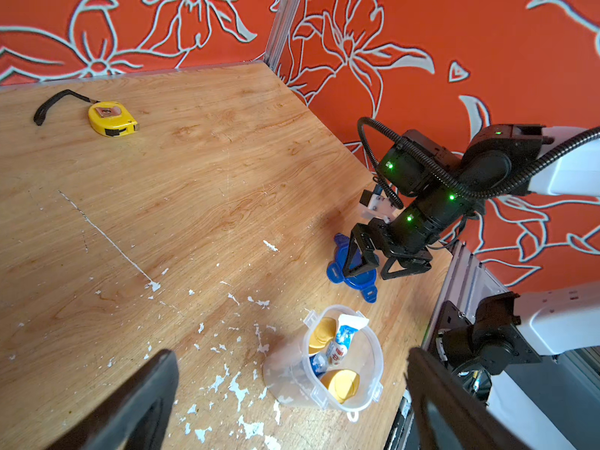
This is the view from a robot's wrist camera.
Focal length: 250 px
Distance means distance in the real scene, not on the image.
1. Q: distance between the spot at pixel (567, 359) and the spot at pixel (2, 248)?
41.4 in
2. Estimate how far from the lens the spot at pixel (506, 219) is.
24.0 in
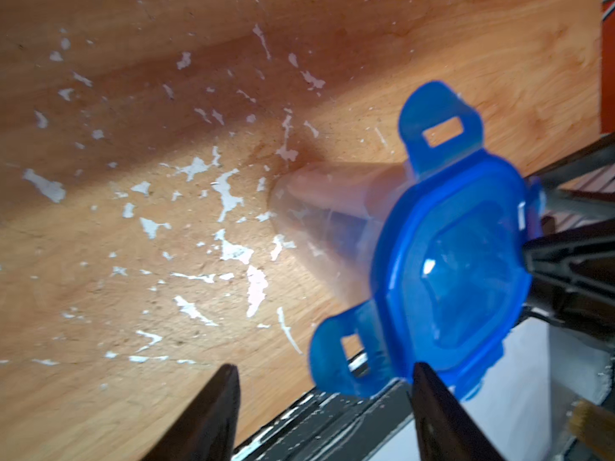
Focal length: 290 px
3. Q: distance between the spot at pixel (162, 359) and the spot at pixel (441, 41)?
13.3 in
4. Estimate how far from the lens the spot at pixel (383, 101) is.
9.5 in
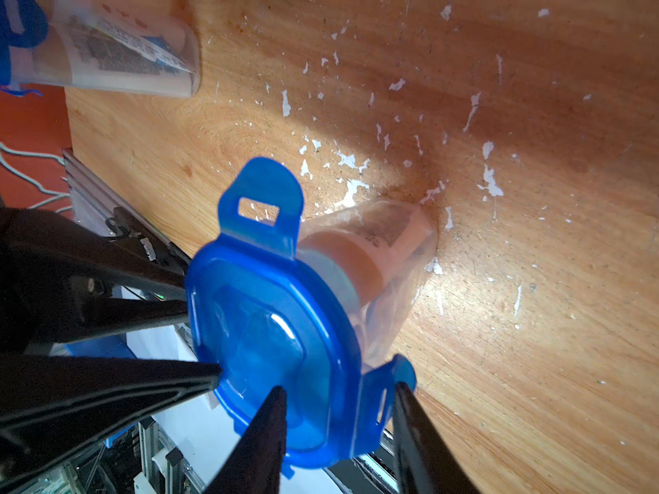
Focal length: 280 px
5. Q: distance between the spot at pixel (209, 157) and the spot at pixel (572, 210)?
12.9 in
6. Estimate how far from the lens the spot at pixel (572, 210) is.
6.0 in
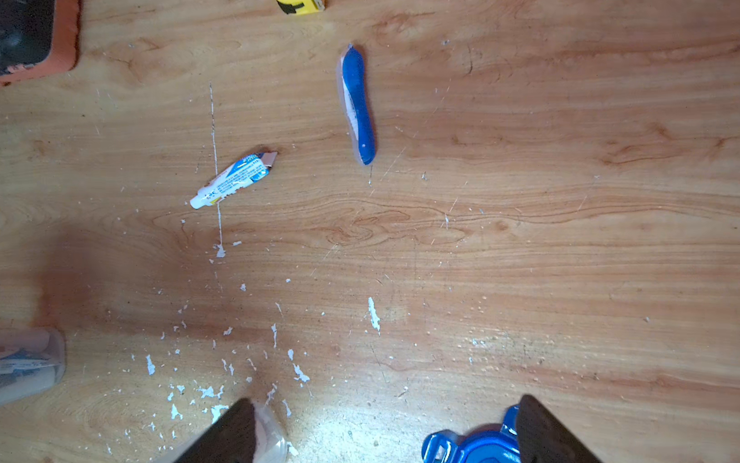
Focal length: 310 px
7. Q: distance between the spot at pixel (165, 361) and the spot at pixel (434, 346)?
10.5 in
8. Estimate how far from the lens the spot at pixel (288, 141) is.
11.8 in
